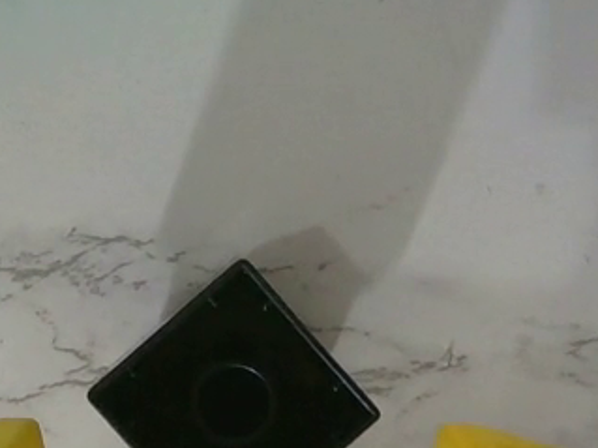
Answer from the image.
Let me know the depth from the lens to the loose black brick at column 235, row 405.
11.1 cm from the camera.
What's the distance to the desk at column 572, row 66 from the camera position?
About 13.8 cm.
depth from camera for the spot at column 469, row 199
13.6 cm from the camera.
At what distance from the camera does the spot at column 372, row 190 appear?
13.5 cm or so.
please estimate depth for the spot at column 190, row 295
That's 13.1 cm.
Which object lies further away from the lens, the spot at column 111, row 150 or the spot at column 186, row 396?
Probably the spot at column 111, row 150.
